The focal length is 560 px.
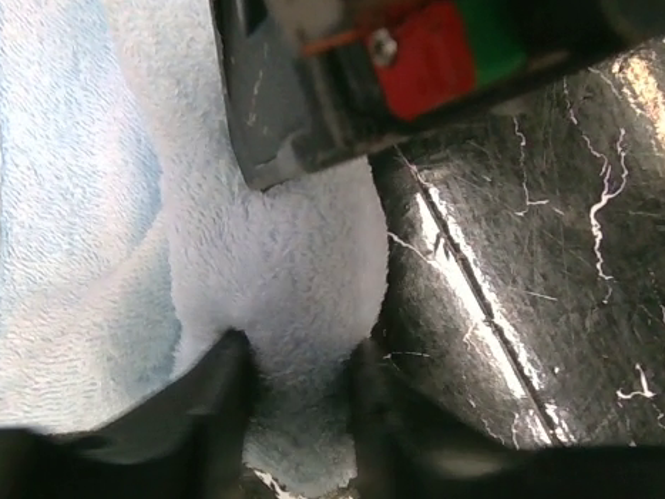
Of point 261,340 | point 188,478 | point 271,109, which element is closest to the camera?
point 188,478

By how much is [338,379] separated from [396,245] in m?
0.05

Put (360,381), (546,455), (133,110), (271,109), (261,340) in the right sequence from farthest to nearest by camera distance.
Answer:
(133,110), (261,340), (360,381), (271,109), (546,455)

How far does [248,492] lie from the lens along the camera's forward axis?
0.576 ft

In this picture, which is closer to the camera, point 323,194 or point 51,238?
point 323,194

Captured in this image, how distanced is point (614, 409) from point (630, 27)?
0.543 feet

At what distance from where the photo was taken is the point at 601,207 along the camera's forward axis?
165 mm

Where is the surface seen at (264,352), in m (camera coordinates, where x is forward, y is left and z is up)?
(0.131, 0.016, -0.025)

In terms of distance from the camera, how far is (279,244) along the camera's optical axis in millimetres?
123

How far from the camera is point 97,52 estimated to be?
15.7cm

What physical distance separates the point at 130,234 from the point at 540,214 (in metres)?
0.12

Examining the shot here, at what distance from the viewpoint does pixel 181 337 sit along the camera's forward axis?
0.15m

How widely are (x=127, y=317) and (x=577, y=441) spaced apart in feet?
0.46

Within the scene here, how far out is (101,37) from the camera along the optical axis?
0.16 m

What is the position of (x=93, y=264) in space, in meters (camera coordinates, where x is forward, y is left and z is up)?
(0.162, 0.071, -0.005)

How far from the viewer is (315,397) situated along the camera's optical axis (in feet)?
0.44

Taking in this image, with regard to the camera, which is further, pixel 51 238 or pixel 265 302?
pixel 51 238

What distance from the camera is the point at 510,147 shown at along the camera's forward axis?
16.6 centimetres

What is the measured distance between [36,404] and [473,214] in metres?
0.14

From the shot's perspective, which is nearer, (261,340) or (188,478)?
(188,478)

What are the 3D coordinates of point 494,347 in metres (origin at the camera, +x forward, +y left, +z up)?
(0.169, -0.049, -0.030)

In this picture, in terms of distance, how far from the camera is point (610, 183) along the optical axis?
16.4 centimetres

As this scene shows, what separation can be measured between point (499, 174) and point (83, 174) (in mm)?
122
